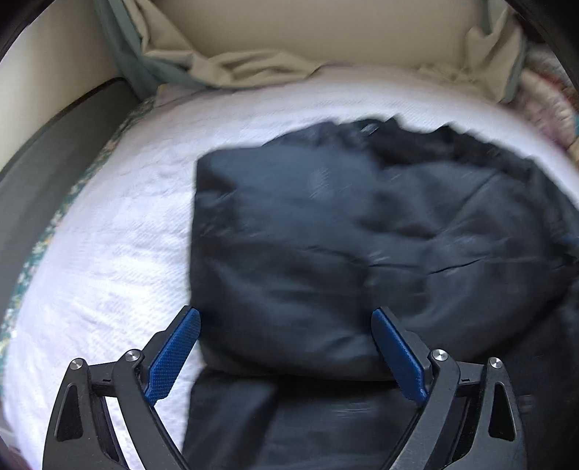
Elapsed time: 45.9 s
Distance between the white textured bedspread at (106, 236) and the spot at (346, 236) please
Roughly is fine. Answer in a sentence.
The actual distance between the white textured bedspread at (106, 236) and the spot at (346, 236) is close to 301mm.
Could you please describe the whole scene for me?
A dark, shiny, padded fabric item lies in a bunched heap on a white textured surface that looks like a bed. Beige and grey-green cloth is draped along the back, near a pale wall. Two black gripper fingers with blue pads reach in from the bottom of the view.
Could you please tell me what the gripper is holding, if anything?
Nothing that can be seen
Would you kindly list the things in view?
There is a dark, puffy fabric item, a white textured cover, some draped beige and grey-green cloth, and a pair of gripper fingers with blue pads.
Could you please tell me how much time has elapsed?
45.9 s
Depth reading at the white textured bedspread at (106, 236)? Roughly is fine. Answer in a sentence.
From where the picture was taken, the white textured bedspread at (106, 236) is about 234mm away.
